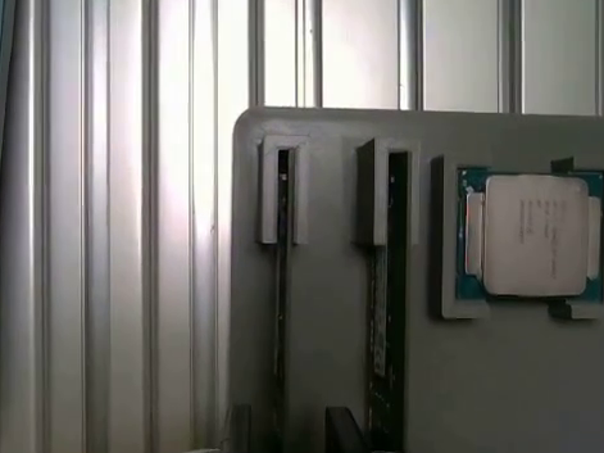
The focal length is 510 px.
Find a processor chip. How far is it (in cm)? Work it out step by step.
Position in the image: (537, 213)
Edge pixels: (535, 297), (537, 175)
Span in the image = sqrt((537 - 535)^2 + (297 - 175)^2) = 122 px
Real span ≈ 4.3 cm
Distance from the camera = focal length * real span / span in the image = 510 * 4.3 / 122 = 18.0 cm
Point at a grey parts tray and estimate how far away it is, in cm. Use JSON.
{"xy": [540, 389], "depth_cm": 18.8}
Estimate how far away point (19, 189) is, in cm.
18.7
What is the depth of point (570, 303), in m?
0.180
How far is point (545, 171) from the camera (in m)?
0.188
